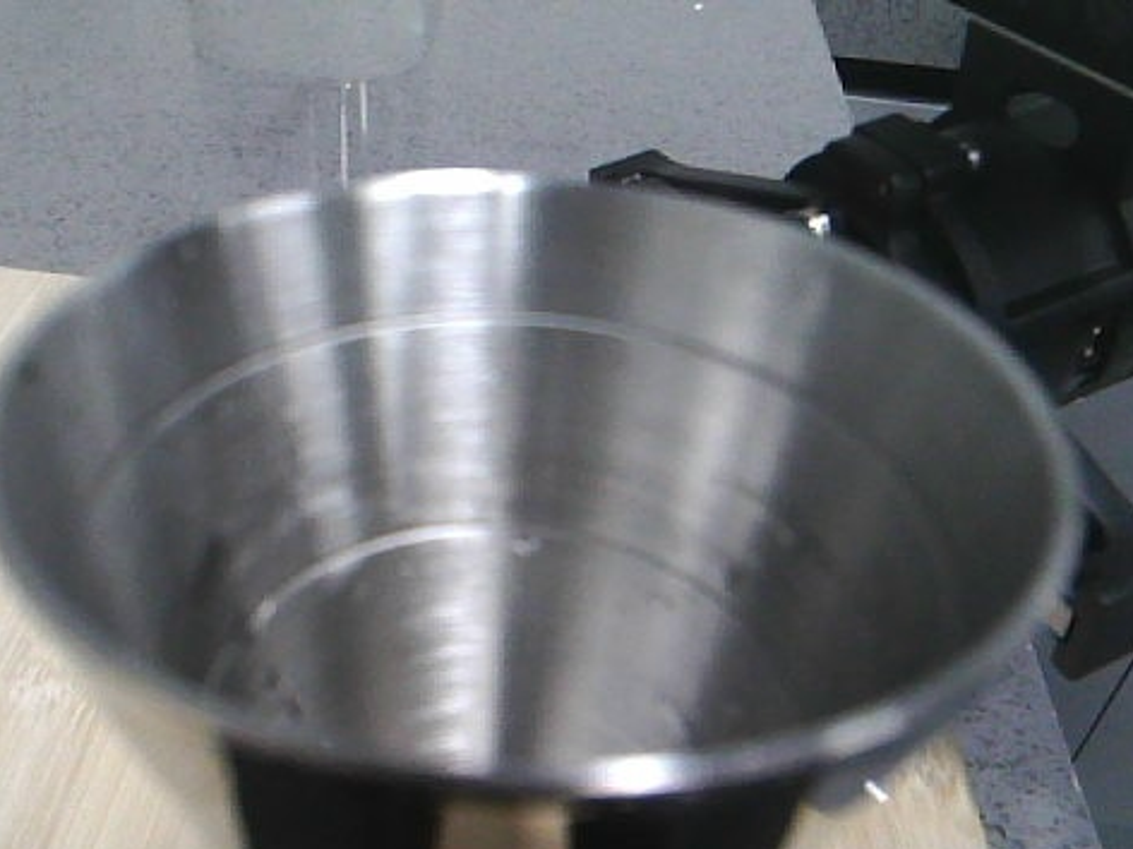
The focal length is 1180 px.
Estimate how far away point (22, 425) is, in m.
0.084
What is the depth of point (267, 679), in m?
0.118
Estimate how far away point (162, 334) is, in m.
0.098
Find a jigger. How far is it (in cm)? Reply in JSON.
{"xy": [500, 528], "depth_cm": 12.1}
